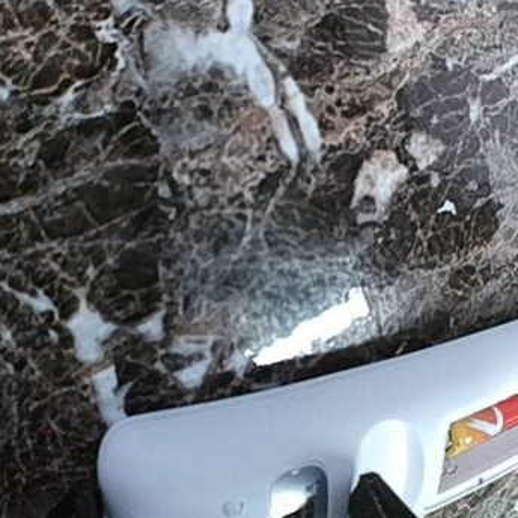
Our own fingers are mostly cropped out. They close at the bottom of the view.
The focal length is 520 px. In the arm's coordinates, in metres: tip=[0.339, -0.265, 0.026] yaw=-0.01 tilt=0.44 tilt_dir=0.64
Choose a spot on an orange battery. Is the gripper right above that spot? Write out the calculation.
Orange battery: pixel (475, 429)
Going straight down, the gripper lands at: (228, 503)
Error right in the picture ≈ 0.058 m
Error up in the picture ≈ 0.005 m
Picture right, in the arm's axes = (cos(yaw), sin(yaw)) = (cos(-0.01), sin(-0.01)) = (1.000, -0.010)
Picture up, in the arm's axes = (-sin(yaw), cos(yaw)) = (0.010, 1.000)
Move = error right × picture right + error up × picture up = 0.058 × (1.000, -0.010) + 0.005 × (0.010, 1.000) = (0.058, 0.004) m
Goal = tip + move = (0.339, -0.265) + (0.058, 0.004) = (0.397, -0.261) m
Length of the move = √(0.058² + 0.004²) = 0.058 m
Lined up (within 0.02 m)? 0.058 ≥ 0.02, so no
